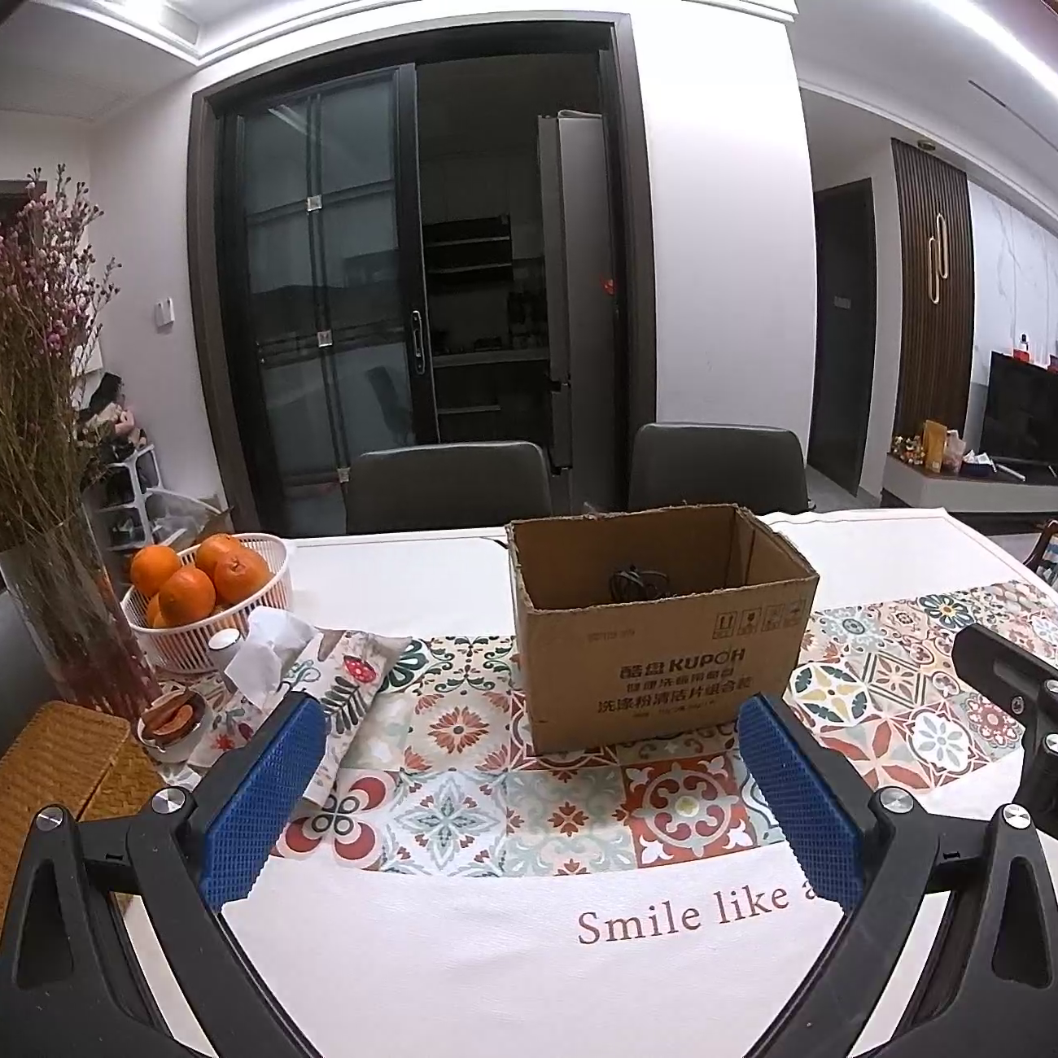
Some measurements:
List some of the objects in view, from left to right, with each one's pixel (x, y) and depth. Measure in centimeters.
orange fruit: [151, 566]; 51.5 cm
small bowl: [177, 751]; 36.3 cm
white plastic basket: [182, 649]; 46.2 cm
orange fruit: [187, 596]; 44.7 cm
orange fruit: [208, 554]; 51.6 cm
orange fruit: [240, 574]; 49.3 cm
dark gray chair: [462, 485]; 85.5 cm
gray refrigerator: [588, 390]; 171.6 cm
brown cardboard box: [595, 671]; 35.2 cm
dark gray chair: [760, 469]; 93.2 cm

